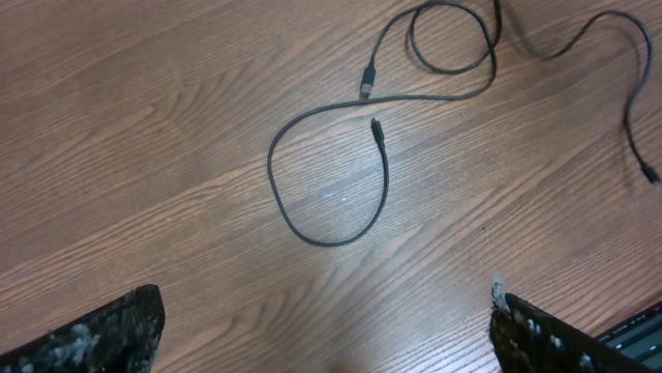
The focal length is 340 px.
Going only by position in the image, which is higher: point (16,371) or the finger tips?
The finger tips.
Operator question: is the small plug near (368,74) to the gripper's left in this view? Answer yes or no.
No.
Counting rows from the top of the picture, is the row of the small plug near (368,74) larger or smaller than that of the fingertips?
Smaller.
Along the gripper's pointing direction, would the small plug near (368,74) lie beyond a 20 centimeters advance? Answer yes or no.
Yes.
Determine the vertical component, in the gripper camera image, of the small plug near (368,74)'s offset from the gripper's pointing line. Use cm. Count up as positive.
1.2
